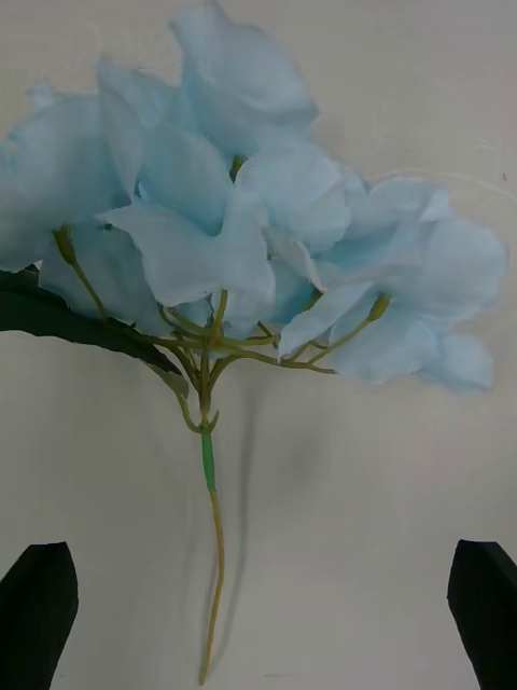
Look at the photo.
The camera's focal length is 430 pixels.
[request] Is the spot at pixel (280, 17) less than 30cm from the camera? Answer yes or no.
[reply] yes
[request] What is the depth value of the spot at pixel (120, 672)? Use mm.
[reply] It's 239mm away.
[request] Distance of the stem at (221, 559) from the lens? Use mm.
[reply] Estimated at 207mm.
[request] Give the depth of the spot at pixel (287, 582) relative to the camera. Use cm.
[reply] About 20.8cm.
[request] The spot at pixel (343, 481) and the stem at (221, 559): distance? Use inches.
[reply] Somewhere around 2.9in.
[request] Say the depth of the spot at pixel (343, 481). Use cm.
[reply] That's 18.9cm.
